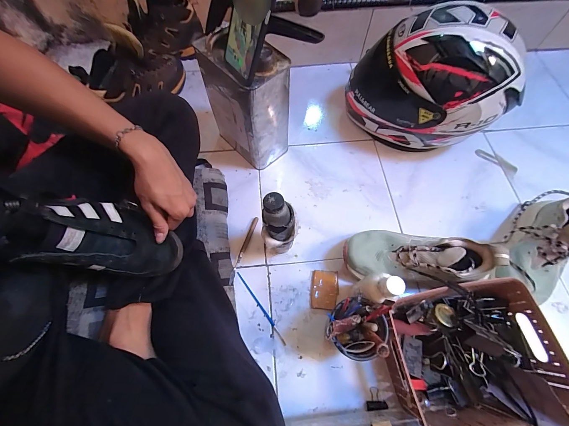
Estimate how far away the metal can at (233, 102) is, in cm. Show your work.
Edges: (224, 26), (265, 168)
True size across the view ≈ 31.5 cm
Size in the image = √((265 − 224)² + (168 − 26)²) = 148 px
Focal length ≈ 260 px
Depth = focal length × true size ÷ size in the image = 260 × 31.5 ÷ 148 = 55.3 cm
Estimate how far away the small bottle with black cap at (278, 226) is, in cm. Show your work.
Edges: (277, 192), (276, 253)
True size across the view ≈ 11.0 cm
Size in the image = √((277 − 276)² + (253 − 192)²) = 61 px
Depth = focal length × true size ÷ size in the image = 260 × 11.0 ÷ 61 = 46.9 cm
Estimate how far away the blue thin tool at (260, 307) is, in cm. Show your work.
Edges: (238, 271), (284, 345)
True size across the view ≈ 16.9 cm
Size in the image = √((284 − 238)² + (345 − 271)²) = 87 px
Depth = focal length × true size ÷ size in the image = 260 × 16.9 ÷ 87 = 50.5 cm
